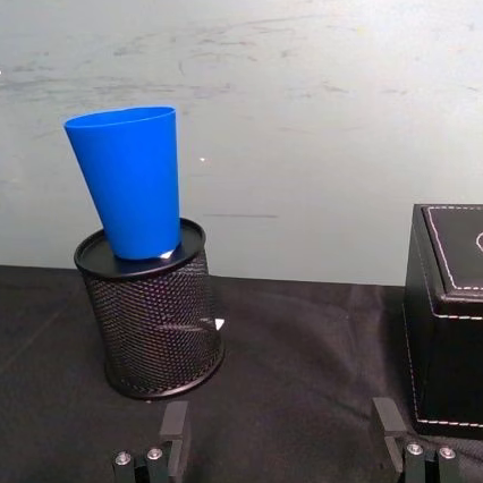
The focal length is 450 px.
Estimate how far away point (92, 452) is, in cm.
26.4
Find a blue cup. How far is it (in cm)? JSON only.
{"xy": [126, 147], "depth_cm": 23.3}
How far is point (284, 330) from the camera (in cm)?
35.2
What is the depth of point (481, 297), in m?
0.212
